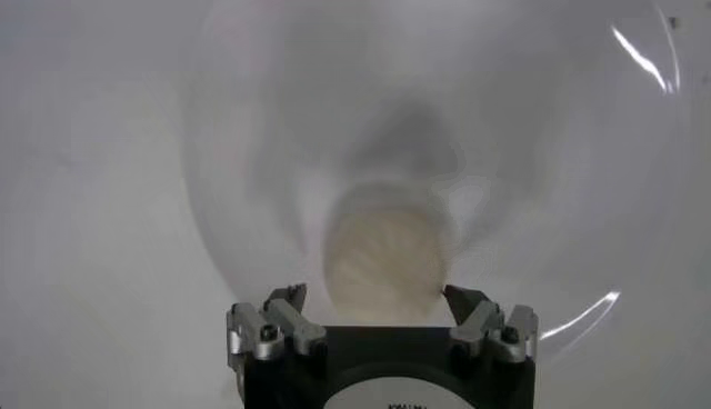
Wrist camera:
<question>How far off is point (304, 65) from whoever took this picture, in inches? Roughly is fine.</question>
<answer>9</answer>
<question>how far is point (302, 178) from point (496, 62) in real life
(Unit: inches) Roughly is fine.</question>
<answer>6</answer>
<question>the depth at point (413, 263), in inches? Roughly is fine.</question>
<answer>10</answer>
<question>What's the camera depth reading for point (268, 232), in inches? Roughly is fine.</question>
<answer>10</answer>
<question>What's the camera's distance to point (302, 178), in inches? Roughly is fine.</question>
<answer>10</answer>
